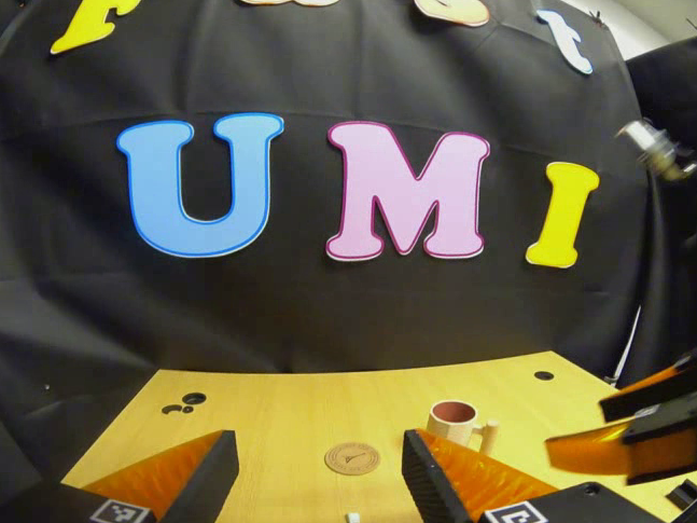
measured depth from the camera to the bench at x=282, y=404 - 63.6 cm
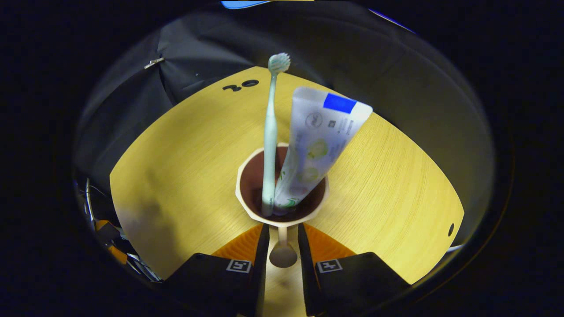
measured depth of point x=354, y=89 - 28.8 cm
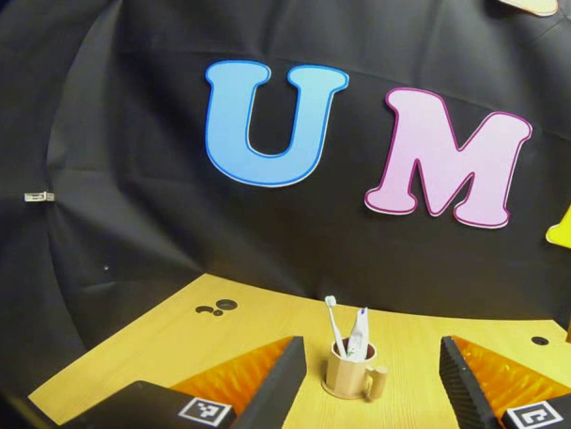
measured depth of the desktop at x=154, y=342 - 52.6 cm
